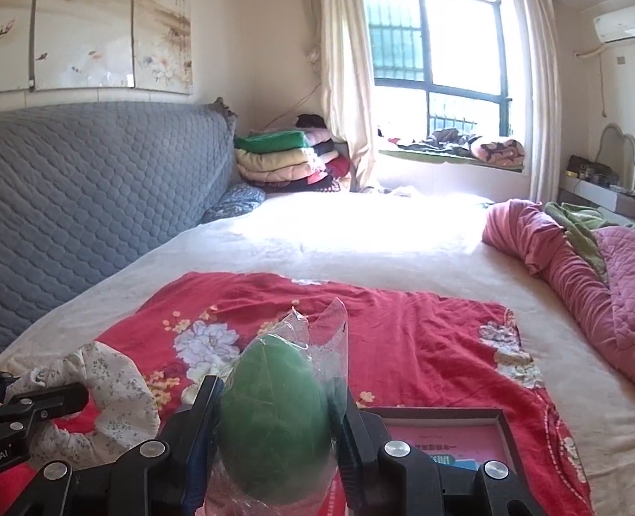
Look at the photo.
**Who's farther from the camera here, point (x=475, y=110) or point (x=124, y=477)?**
point (x=475, y=110)

**camera to point (x=384, y=122) distance pls
Give it in mm. Leave out the unit.**
3362

**How far away does point (x=325, y=105) sit from the point where this was shot (mm)? Leave out the unit.**
2646

**In this picture, how far from the camera is point (x=262, y=430) (mm)? Leave out the unit.**
80

**Point (x=70, y=278) — depth (mm)? Leave out the unit.**
760

